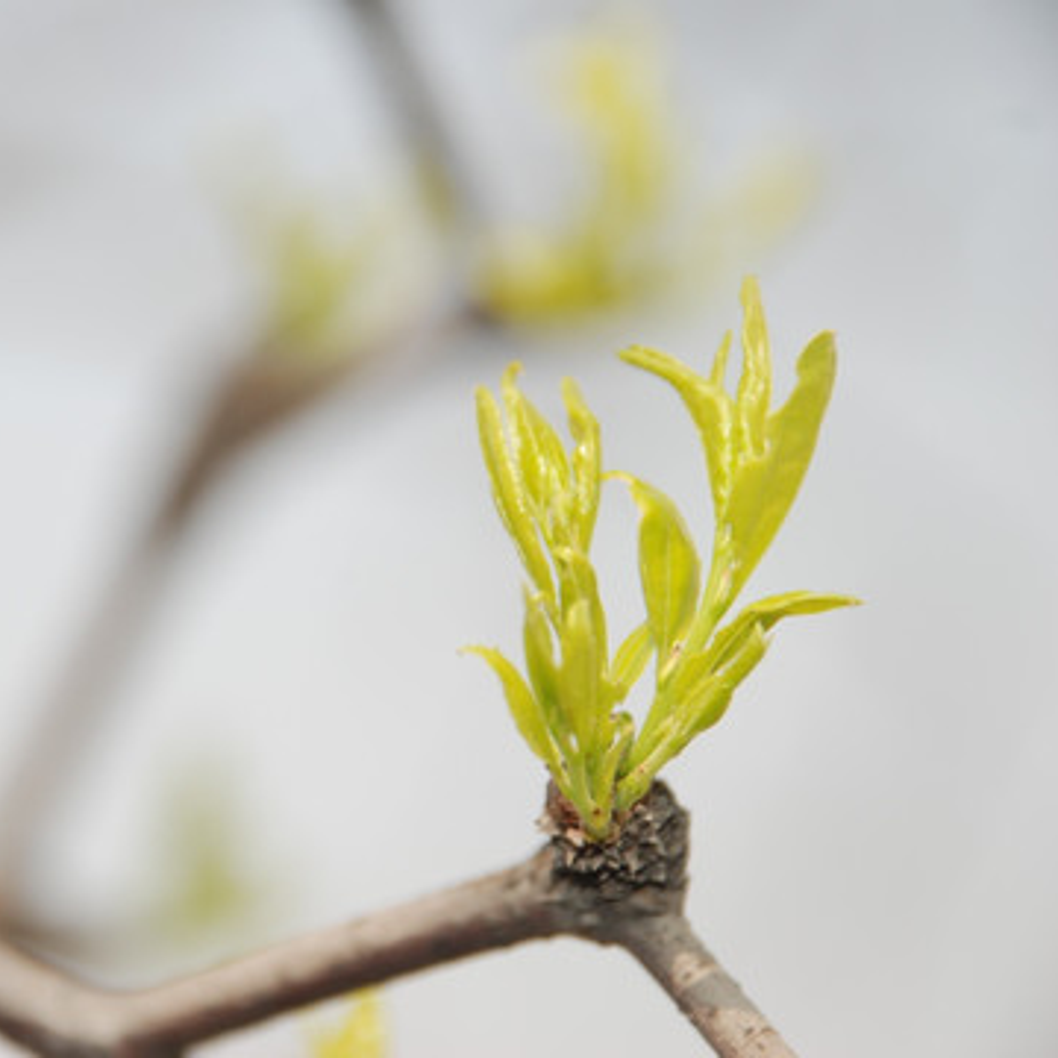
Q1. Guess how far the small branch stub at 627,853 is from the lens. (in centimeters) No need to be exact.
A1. 11

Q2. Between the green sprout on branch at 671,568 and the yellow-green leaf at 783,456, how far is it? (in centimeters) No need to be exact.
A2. 1

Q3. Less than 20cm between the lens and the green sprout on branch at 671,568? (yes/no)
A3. yes

